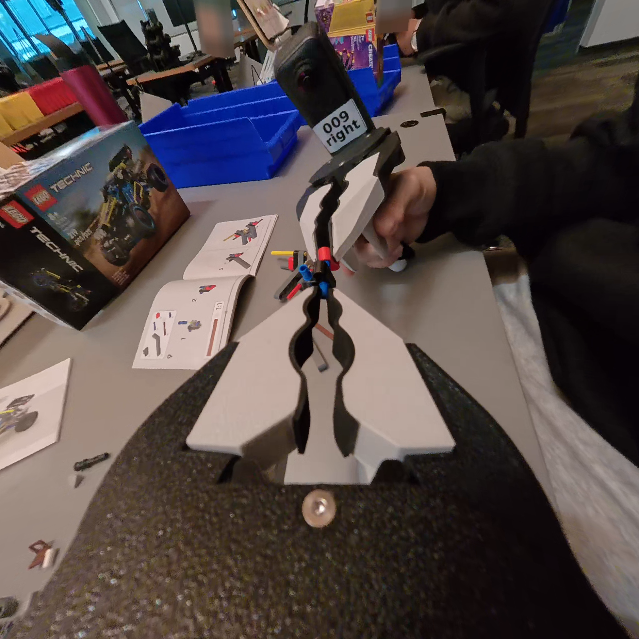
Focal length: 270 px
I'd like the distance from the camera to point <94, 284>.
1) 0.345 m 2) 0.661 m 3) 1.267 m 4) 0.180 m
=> 1
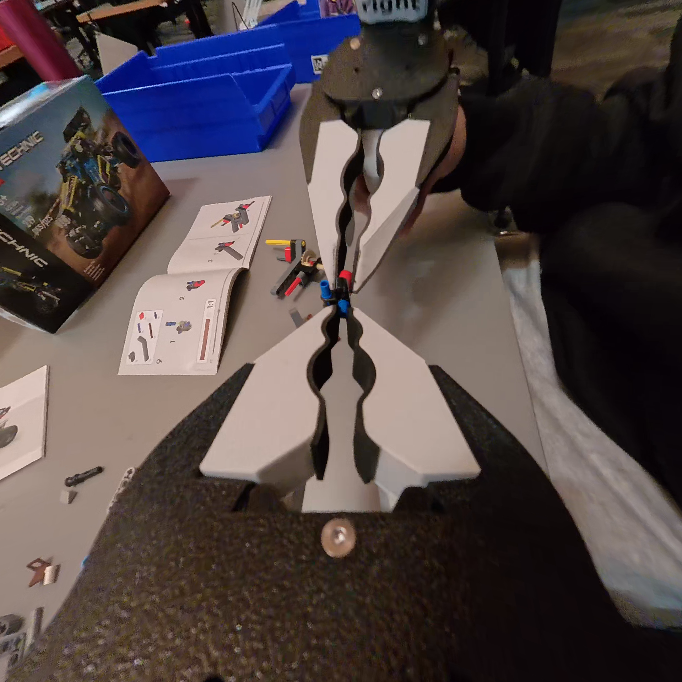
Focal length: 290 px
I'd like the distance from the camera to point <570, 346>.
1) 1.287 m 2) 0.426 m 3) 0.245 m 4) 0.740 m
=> 3
